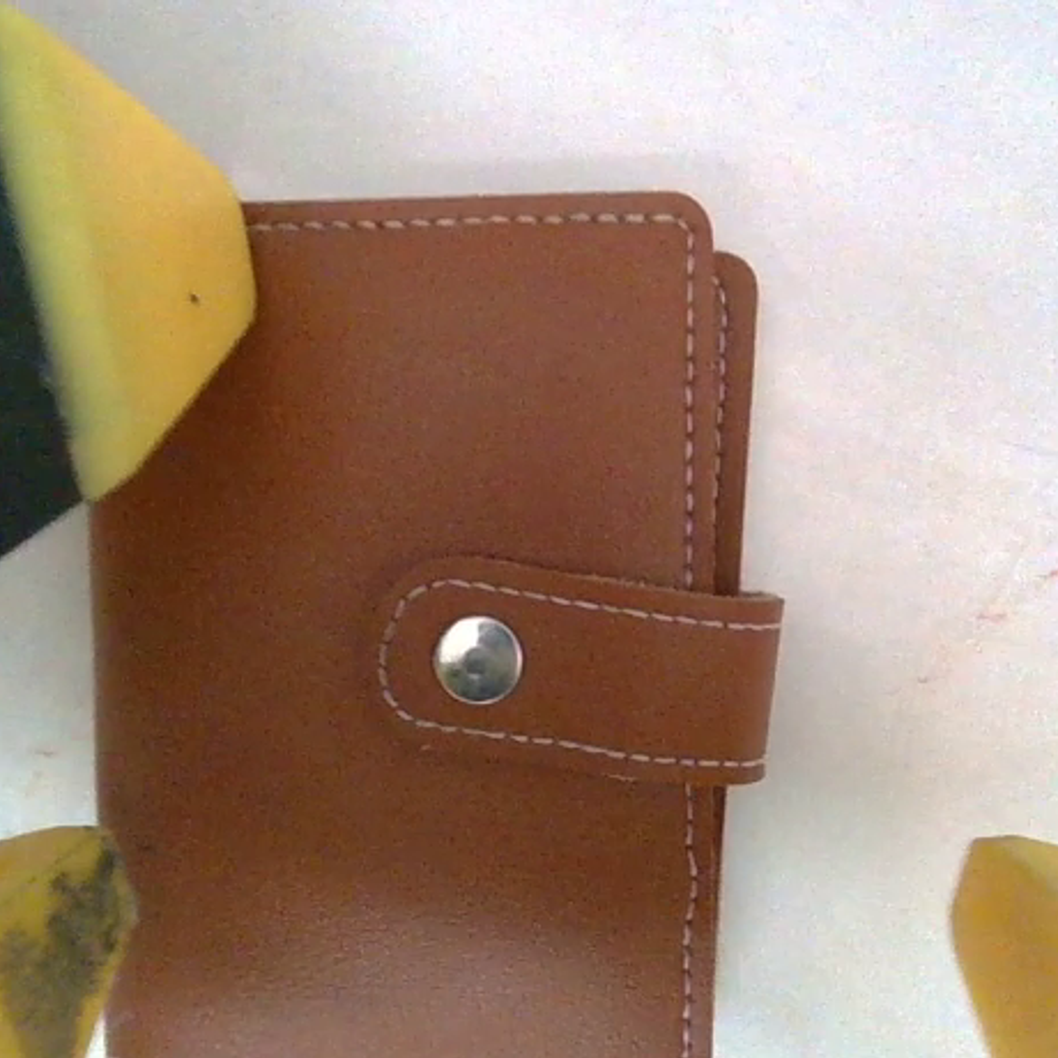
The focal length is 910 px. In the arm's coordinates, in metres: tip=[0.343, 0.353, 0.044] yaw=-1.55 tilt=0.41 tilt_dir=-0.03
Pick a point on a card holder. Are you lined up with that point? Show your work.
Card holder: at (417, 691)
Where the gripper would land: (537, 839)
Offset right in the picture ≈ -0.013 m
Offset up in the picture ≈ 0.018 m
Picture right, in the arm's axes = (cos(yaw), sin(yaw)) = (cos(-1.55), sin(-1.55)) = (0.021, -1.000)
Picture up, in the arm's axes = (-sin(yaw), cos(yaw)) = (1.000, 0.021)
Move = offset right × picture right + offset up × picture up = -0.013 × (0.021, -1.000) + 0.018 × (1.000, 0.021) = (0.018, 0.013) m
Goal = tip + move = (0.343, 0.353) + (0.018, 0.013) = (0.361, 0.366) m
Length of the move = √(0.018² + 0.013²) = 0.022 m
Lined up (within 0.02 m)? 0.022 ≥ 0.02, so no
